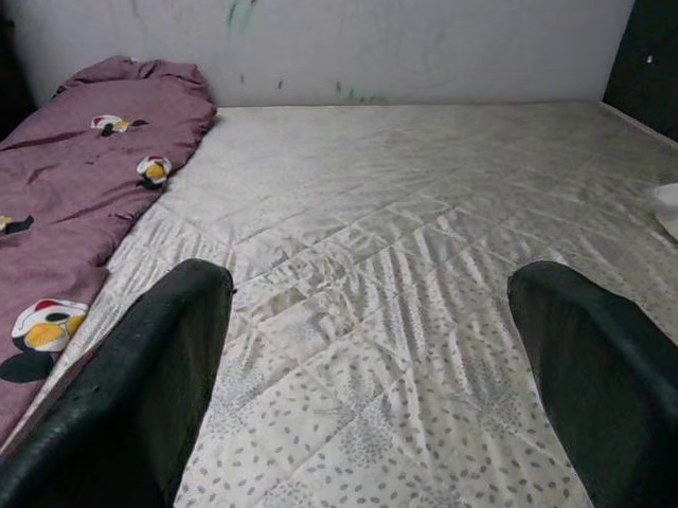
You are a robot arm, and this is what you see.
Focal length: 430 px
* **range to point (132, 238):** 76.8 cm
* **depth to point (543, 242):** 73.7 cm
* **estimated depth of point (89, 202):** 82.0 cm
* **point (131, 96) range from camera:** 119.2 cm
* **depth to point (304, 282):** 65.7 cm
* **Euclidean point (41, 191)–point (131, 96):** 44.9 cm
